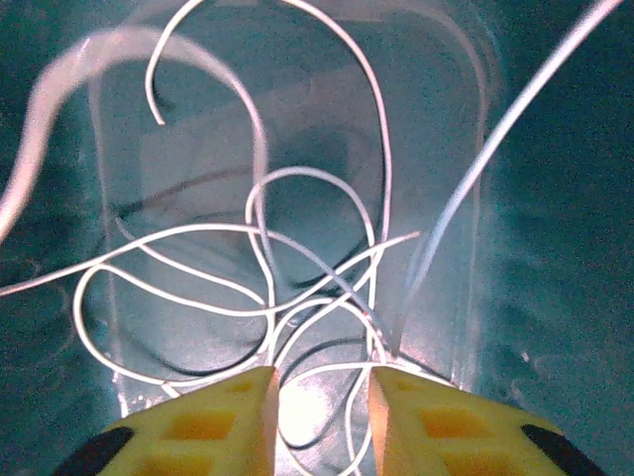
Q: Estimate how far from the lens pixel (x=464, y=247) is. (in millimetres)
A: Roughly 132 millimetres.
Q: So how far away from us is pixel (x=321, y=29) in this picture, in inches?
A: Roughly 4.6 inches.
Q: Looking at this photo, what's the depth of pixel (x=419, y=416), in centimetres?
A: Roughly 6.9 centimetres.
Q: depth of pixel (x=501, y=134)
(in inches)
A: Roughly 4.7 inches.
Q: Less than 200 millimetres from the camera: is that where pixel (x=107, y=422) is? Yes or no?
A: Yes.
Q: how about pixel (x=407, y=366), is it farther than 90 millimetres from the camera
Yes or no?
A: Yes.
